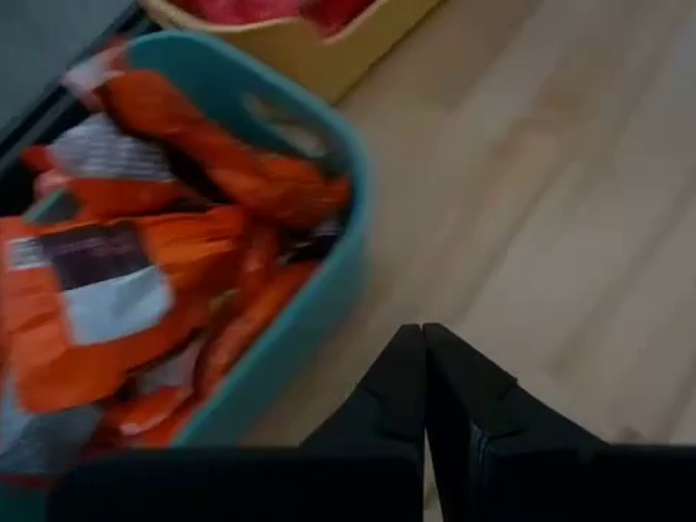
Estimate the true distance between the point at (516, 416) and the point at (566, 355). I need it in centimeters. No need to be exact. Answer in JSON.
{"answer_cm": 10}

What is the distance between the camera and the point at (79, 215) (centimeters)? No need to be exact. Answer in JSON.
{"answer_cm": 13}

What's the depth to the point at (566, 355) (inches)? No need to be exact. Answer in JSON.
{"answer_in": 6}

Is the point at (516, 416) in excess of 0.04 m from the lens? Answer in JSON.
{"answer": true}

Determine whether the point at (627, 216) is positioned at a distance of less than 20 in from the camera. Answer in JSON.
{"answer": true}

